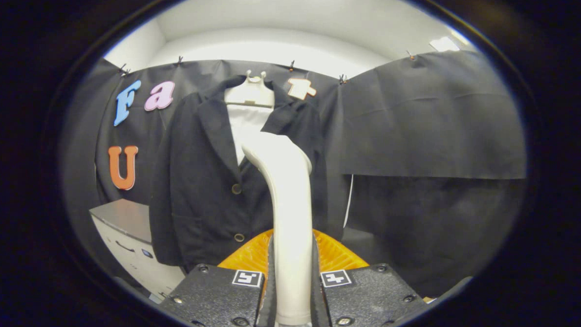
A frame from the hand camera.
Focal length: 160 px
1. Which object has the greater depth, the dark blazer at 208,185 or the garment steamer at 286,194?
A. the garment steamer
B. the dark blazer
B. the dark blazer
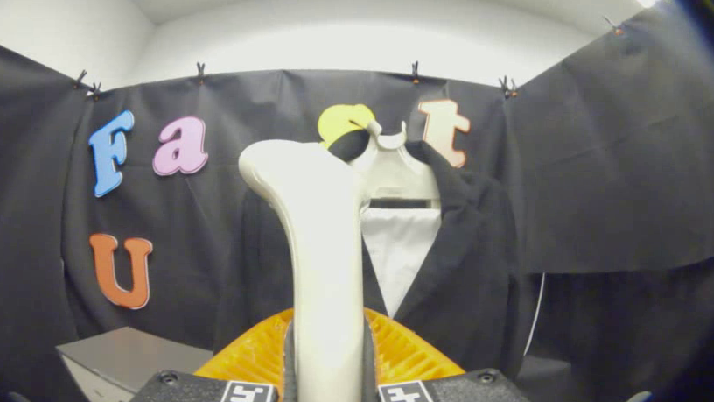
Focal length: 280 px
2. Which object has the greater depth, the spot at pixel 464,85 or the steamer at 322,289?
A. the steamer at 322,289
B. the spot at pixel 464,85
B. the spot at pixel 464,85
